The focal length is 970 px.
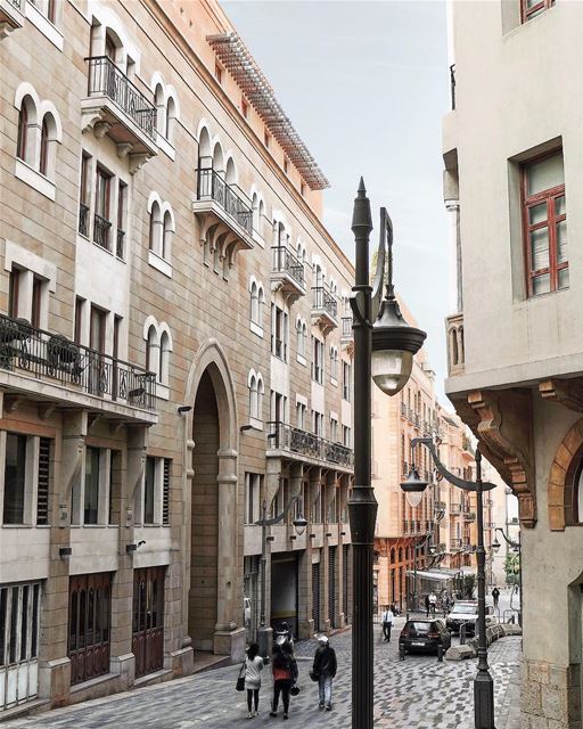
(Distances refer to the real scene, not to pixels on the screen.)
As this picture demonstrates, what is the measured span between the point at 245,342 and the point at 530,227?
70.6 feet

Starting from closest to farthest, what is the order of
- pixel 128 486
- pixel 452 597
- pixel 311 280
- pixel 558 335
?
pixel 558 335, pixel 128 486, pixel 311 280, pixel 452 597

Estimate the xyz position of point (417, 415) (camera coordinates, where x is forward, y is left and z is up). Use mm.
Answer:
(71438, -9308, -3748)

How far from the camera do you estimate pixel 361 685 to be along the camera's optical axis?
6371mm

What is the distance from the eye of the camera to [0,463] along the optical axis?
18.1 m

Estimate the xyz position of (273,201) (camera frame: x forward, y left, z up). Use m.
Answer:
(38.44, 0.70, 6.50)

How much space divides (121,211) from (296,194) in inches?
728

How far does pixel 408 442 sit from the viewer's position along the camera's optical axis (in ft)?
222

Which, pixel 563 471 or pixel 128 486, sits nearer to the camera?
pixel 563 471

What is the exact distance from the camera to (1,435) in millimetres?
18125

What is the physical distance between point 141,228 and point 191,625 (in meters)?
13.5

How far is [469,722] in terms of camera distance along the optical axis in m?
18.2

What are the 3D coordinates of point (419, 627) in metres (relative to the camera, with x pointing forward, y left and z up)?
(31.77, -4.21, -8.63)

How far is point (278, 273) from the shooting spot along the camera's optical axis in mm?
37281

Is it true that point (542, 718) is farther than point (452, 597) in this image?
No

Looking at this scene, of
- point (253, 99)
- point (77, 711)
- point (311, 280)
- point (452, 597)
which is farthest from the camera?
point (452, 597)

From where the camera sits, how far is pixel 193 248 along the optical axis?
29016mm

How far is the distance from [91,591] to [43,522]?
120 inches

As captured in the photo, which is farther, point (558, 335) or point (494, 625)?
point (494, 625)

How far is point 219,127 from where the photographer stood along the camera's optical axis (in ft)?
104

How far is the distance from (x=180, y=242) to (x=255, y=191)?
856 centimetres

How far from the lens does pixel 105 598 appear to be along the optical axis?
22.9 meters

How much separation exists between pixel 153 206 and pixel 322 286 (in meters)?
20.4
